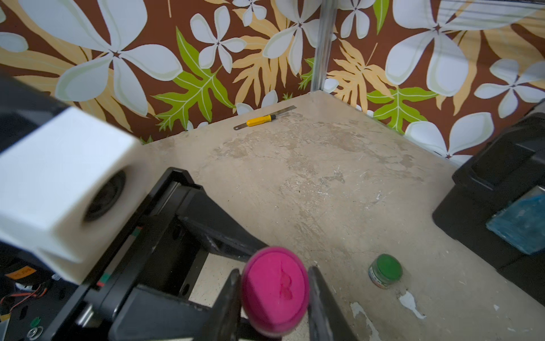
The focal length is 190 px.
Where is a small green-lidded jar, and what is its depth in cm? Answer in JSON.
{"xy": [385, 269], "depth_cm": 25.6}
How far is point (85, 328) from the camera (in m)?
0.092
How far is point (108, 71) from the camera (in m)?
0.429
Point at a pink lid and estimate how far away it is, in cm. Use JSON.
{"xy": [275, 277], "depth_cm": 8.9}
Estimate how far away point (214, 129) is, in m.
0.552
